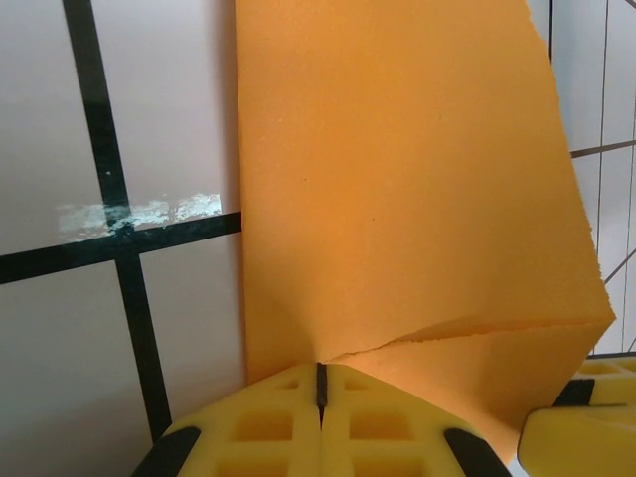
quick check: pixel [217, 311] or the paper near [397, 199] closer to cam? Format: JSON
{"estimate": "pixel [217, 311]"}
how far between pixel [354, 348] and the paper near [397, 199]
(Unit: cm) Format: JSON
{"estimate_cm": 4.1}
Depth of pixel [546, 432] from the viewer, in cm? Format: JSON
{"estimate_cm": 9.2}
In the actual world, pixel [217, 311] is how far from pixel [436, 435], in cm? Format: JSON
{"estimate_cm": 4.5}
